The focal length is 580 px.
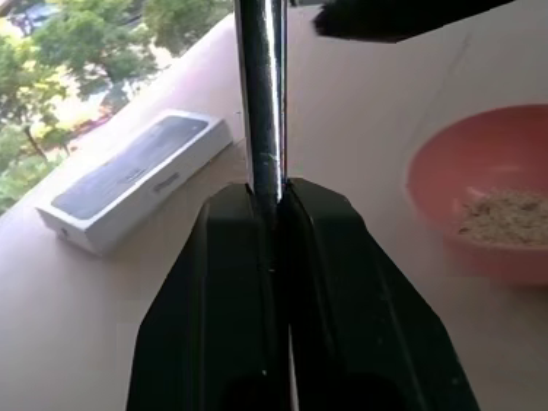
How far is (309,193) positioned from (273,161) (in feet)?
0.037

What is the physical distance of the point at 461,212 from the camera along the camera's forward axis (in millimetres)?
355

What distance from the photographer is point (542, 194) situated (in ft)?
1.134

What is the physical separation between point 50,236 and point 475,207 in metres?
0.341

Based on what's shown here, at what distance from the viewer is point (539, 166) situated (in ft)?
1.139

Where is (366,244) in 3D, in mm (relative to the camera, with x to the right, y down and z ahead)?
(12, 5, 76)

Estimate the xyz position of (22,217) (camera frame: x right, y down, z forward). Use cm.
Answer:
(-23.5, 1.2, 51.8)

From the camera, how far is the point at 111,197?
481mm

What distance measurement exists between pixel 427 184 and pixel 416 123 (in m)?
0.098

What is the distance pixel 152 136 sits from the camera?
0.513 m

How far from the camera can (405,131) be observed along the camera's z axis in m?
0.444

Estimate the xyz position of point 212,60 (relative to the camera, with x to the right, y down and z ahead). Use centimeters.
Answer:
(-7.4, -17.9, 68.5)

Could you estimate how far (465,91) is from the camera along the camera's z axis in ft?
1.525

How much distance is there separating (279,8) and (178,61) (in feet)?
2.135

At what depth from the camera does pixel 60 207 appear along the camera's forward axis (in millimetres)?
465

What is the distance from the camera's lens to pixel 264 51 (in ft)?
0.319

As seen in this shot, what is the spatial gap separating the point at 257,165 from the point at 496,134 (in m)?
0.301

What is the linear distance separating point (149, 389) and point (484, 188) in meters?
0.335
